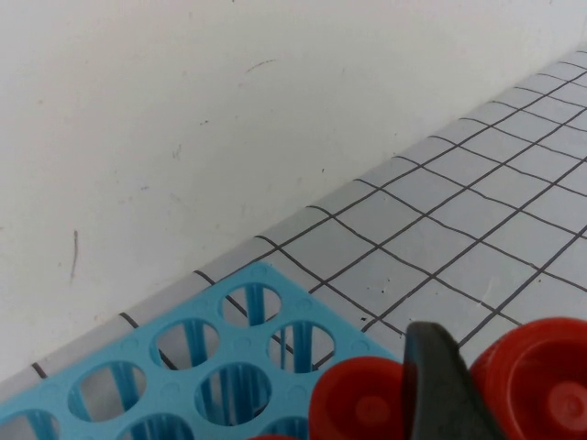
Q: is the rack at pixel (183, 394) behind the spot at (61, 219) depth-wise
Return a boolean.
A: False
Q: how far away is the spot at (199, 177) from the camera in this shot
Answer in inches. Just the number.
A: 12.3
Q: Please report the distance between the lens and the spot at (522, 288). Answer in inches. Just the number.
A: 12.4
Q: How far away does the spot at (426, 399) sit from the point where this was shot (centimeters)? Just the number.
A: 8.2
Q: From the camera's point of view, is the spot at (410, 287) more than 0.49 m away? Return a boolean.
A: False
